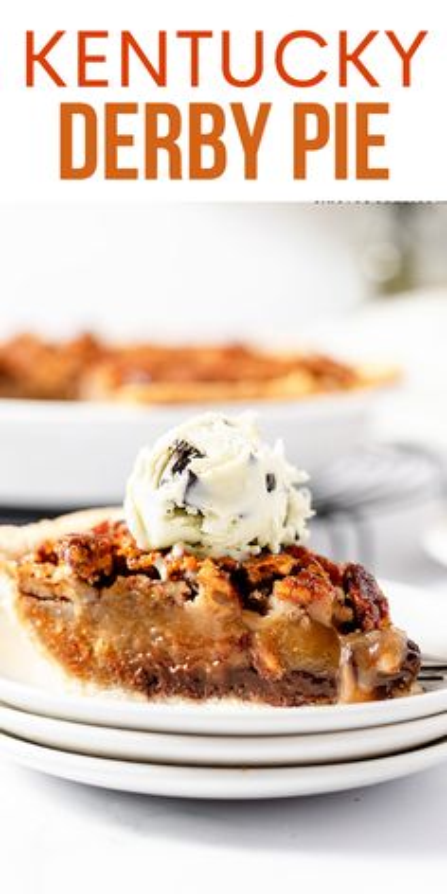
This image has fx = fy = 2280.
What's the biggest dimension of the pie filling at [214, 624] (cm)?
approx. 10.8 cm
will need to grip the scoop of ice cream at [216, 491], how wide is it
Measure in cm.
approx. 5.0 cm
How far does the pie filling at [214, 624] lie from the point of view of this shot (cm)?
approx. 60.9 cm
